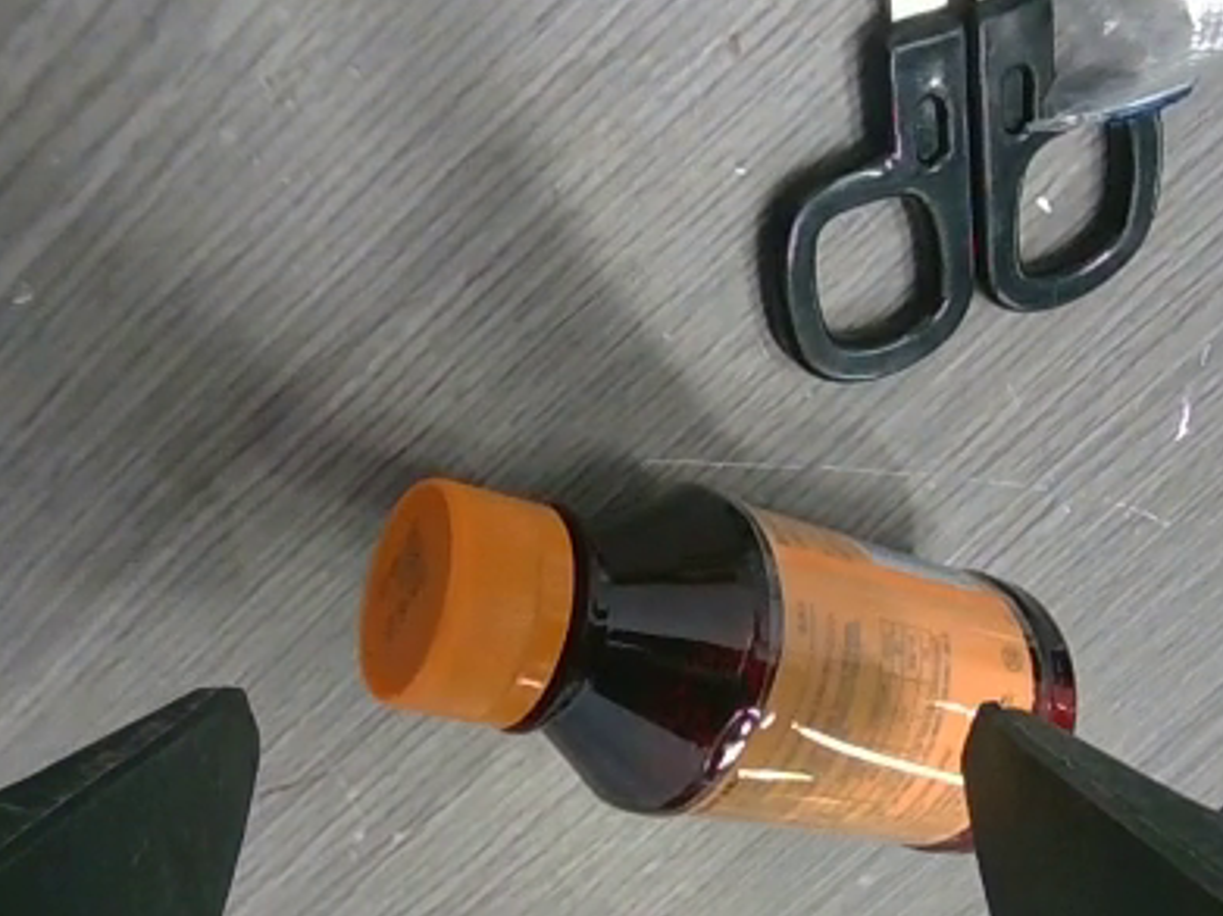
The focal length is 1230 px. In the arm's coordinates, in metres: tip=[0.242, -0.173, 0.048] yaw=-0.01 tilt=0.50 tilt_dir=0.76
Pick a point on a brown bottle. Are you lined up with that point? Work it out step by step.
Brown bottle: pixel (717, 683)
Going straight down, the gripper lands at: (602, 714)
Error right in the picture ≈ 0.014 m
Error up in the picture ≈ 0.004 m
Picture right, in the arm's axes = (cos(yaw), sin(yaw)) = (cos(-0.01), sin(-0.01)) = (1.000, -0.010)
Picture up, in the arm's axes = (-sin(yaw), cos(yaw)) = (0.010, 1.000)
Move = error right × picture right + error up × picture up = 0.014 × (1.000, -0.010) + 0.004 × (0.010, 1.000) = (0.014, 0.004) m
New position = tip + move = (0.242, -0.173) + (0.014, 0.004) = (0.256, -0.169) m
Distance to move = √(0.014² + 0.004²) = 0.015 m
Lined up (within 0.02 m)? 0.015 < 0.02, so yes
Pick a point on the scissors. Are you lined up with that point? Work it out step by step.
Scissors: pixel (952, 211)
Going straight down, the gripper lands at: (602, 714)
Error right in the picture ≈ 0.063 m
Error up in the picture ≈ 0.049 m
Picture right, in the arm's axes = (cos(yaw), sin(yaw)) = (cos(-0.01), sin(-0.01)) = (1.000, -0.010)
Picture up, in the arm's axes = (-sin(yaw), cos(yaw)) = (0.010, 1.000)
Move = error right × picture right + error up × picture up = 0.063 × (1.000, -0.010) + 0.049 × (0.010, 1.000) = (0.063, 0.048) m
New position = tip + move = (0.242, -0.173) + (0.063, 0.048) = (0.305, -0.125) m
Distance to move = √(0.063² + 0.048²) = 0.079 m
Lined up (within 0.02 m)? 0.079 ≥ 0.02, so no
